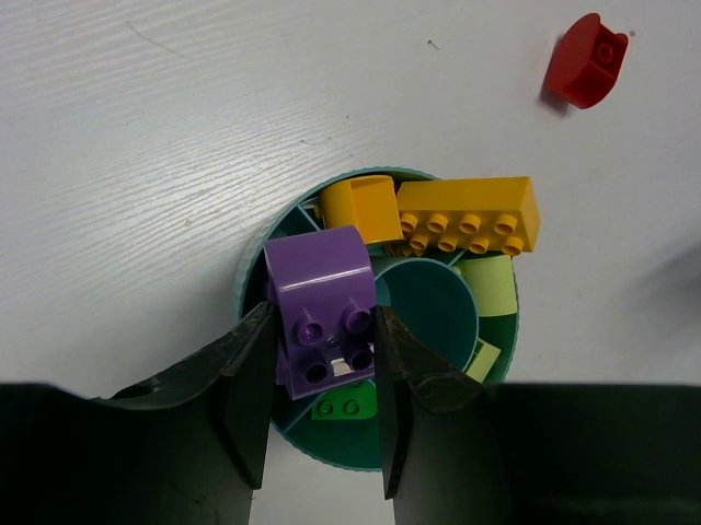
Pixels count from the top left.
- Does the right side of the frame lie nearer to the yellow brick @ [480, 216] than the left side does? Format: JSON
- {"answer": "yes"}
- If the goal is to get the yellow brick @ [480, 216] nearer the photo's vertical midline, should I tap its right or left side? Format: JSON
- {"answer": "right"}
